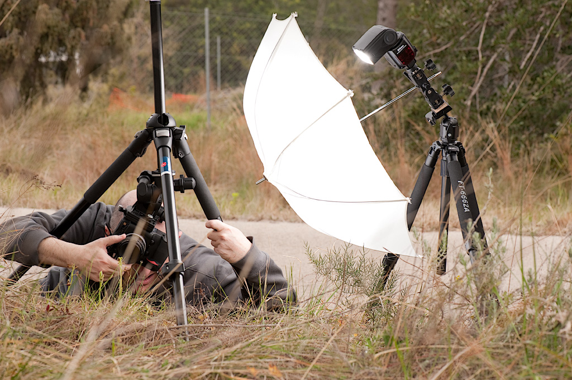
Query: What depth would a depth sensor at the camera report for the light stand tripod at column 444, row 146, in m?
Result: About 2.33 m
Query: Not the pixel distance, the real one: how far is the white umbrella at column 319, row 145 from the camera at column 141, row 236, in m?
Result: About 0.55 m
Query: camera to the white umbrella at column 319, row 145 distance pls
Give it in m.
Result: About 2.12 m
